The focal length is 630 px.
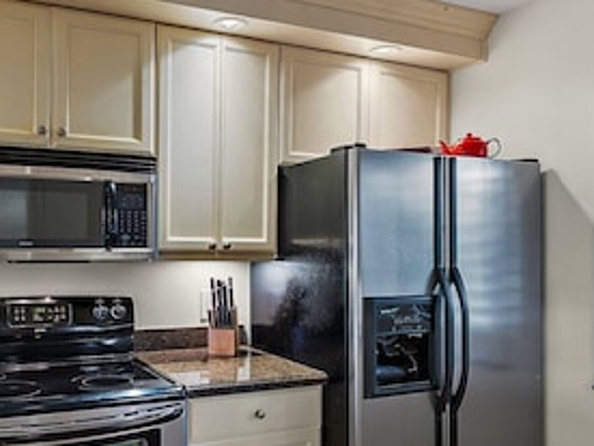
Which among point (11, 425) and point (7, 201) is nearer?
point (11, 425)

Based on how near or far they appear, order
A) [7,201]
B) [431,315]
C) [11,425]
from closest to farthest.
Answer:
[11,425] < [7,201] < [431,315]

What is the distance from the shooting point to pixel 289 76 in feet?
9.31

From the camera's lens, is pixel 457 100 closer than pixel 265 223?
No

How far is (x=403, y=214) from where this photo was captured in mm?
2466

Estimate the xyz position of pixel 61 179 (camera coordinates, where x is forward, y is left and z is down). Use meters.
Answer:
(2.23, 0.87, -0.16)

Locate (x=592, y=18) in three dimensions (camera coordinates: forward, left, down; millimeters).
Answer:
(2774, -1148, -807)

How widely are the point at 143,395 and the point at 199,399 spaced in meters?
0.23

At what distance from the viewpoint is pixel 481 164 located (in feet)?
8.76

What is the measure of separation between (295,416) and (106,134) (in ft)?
4.26

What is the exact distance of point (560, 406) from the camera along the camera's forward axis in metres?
2.82

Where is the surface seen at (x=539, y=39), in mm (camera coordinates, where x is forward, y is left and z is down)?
(2976, -1018, -785)

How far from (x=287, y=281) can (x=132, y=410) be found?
0.96m

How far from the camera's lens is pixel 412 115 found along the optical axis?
3229 millimetres

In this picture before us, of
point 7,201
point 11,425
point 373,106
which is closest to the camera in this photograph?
point 11,425

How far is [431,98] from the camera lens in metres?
3.31

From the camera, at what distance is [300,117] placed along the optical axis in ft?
9.42

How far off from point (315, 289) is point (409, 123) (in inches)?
43.2

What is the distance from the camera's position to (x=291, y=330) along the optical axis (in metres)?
2.69

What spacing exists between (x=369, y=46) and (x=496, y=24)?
26.1 inches

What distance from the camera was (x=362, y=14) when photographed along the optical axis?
110 inches

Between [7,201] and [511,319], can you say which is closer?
[7,201]

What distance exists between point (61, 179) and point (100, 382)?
747mm
